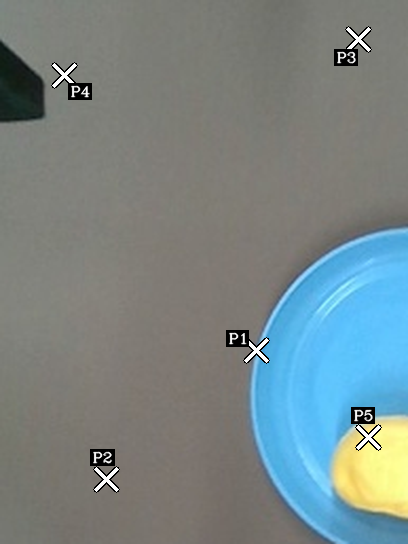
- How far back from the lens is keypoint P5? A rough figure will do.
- roughly 46 centimeters
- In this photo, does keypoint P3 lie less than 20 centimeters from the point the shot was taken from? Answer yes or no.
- no
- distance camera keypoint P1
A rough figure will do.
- roughly 52 centimeters
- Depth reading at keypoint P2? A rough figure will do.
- roughly 58 centimeters
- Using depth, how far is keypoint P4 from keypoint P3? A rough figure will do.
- roughly 22 centimeters
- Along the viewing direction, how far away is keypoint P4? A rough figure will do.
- roughly 63 centimeters
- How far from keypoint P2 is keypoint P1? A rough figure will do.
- roughly 15 centimeters
